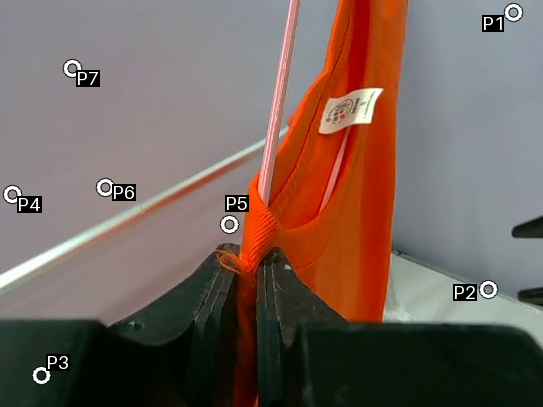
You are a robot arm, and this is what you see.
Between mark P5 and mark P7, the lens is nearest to mark P7.
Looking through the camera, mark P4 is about 52.0 cm away.
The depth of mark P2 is 91.6 cm.
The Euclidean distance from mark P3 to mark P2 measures 104.6 cm.
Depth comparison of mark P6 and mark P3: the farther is mark P6.
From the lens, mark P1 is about 67.0 cm away.
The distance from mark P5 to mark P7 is 38.8 cm.
